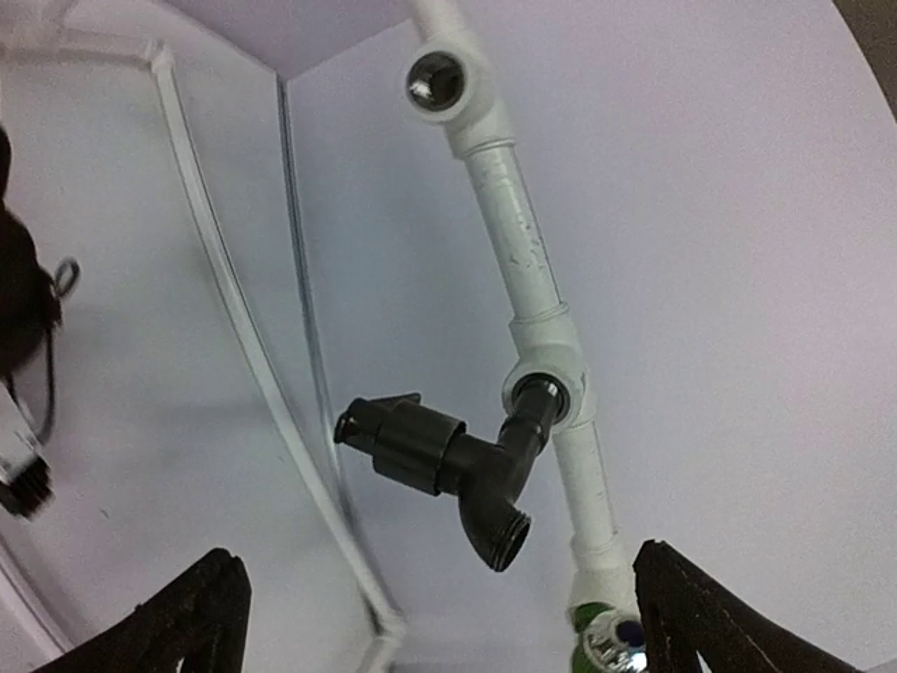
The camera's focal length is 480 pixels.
[request] In the camera view, which way is the black faucet seen at (x=452, y=463) from the green faucet seen at (x=600, y=635): left or right?
[reply] left
[request] Answer down or up: on screen, which way is the black faucet seen at (x=452, y=463) from the green faucet seen at (x=600, y=635)?
[reply] up
